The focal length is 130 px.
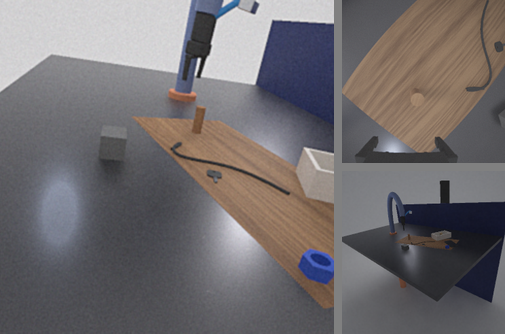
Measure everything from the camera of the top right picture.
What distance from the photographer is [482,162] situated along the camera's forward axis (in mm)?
299

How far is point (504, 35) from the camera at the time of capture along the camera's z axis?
27.4cm

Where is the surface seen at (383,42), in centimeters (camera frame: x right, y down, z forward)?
(-7.6, -7.9, 24.3)

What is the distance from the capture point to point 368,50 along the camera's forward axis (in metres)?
0.240

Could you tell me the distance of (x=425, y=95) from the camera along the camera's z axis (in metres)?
0.261

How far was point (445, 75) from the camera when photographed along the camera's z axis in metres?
0.263

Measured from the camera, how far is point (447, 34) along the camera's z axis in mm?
257

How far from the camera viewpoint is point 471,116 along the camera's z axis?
0.279m

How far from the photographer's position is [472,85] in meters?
0.272

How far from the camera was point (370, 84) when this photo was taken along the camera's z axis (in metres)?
0.246
